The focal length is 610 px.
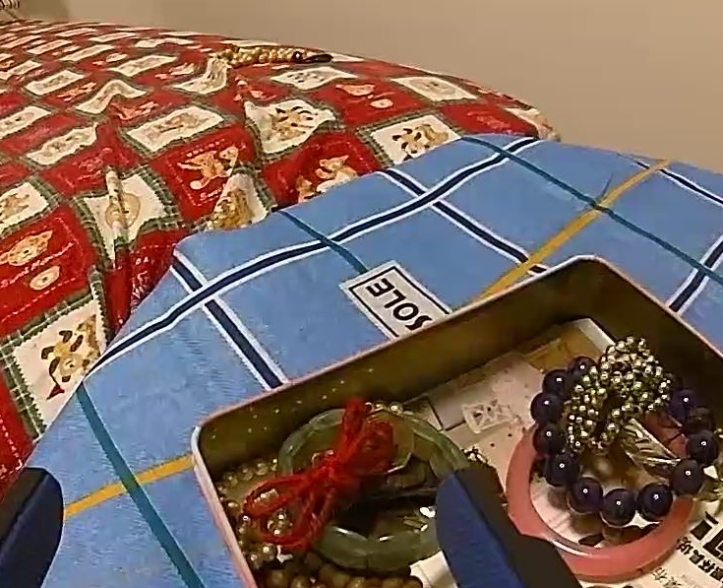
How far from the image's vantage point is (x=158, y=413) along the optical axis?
253 millimetres

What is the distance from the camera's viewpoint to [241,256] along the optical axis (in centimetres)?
31.3

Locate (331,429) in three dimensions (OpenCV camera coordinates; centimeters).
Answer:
(-1.0, 4.7, 20.8)

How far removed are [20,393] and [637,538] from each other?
30.5 centimetres

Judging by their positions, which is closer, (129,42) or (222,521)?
(222,521)

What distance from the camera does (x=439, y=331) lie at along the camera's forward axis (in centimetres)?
24.0

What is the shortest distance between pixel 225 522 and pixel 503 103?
1.832 ft

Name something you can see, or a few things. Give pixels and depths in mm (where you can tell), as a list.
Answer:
- dark purple bead bracelet (620, 486)
- pink bangle (596, 558)
- open metal tin (477, 318): 249 mm
- blue cloth (202, 348): 277 mm
- red cord (348, 459)

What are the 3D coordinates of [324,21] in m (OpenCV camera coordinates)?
(-0.086, -0.824, 1.702)

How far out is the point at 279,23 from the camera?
1823mm

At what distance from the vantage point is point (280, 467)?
0.195 m

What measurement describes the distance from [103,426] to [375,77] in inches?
18.50

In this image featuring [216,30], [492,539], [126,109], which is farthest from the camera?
[216,30]

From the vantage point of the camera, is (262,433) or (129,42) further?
(129,42)

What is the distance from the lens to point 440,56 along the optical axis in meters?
1.512

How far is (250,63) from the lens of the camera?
668mm

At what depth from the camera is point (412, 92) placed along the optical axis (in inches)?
22.27

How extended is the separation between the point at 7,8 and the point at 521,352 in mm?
1820
